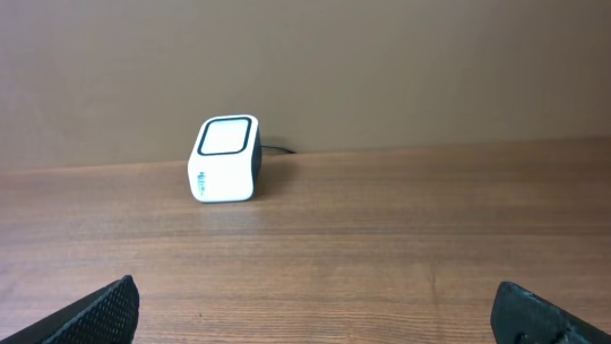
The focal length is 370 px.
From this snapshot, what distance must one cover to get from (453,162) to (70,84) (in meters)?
0.648

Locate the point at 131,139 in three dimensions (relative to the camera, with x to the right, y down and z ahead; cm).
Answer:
(-31.4, -5.9, 67.0)

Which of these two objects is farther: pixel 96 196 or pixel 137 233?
pixel 96 196

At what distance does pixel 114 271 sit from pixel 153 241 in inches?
2.19

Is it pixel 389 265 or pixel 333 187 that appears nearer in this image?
pixel 389 265

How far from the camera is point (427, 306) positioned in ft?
1.048

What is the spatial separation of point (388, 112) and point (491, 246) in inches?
11.34

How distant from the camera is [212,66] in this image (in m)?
0.593

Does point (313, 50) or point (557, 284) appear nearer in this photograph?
point (557, 284)

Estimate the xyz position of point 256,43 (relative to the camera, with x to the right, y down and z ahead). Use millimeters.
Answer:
(-76, -200, 570)

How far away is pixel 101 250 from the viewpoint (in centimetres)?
45.0

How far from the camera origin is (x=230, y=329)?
322mm

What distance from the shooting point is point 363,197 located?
49.4 centimetres

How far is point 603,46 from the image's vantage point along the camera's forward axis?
51.9 cm

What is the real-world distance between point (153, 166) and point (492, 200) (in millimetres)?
549

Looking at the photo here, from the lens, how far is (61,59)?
613 mm

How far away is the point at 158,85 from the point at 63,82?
0.169 metres

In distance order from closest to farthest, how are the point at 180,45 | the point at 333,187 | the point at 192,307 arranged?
1. the point at 192,307
2. the point at 333,187
3. the point at 180,45

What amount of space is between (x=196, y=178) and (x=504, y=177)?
425mm

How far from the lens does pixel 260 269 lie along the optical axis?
0.387 m

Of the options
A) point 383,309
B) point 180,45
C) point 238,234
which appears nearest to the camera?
point 383,309

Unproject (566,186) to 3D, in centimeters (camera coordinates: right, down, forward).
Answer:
(33.8, 1.8, 46.2)

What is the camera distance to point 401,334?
0.974ft
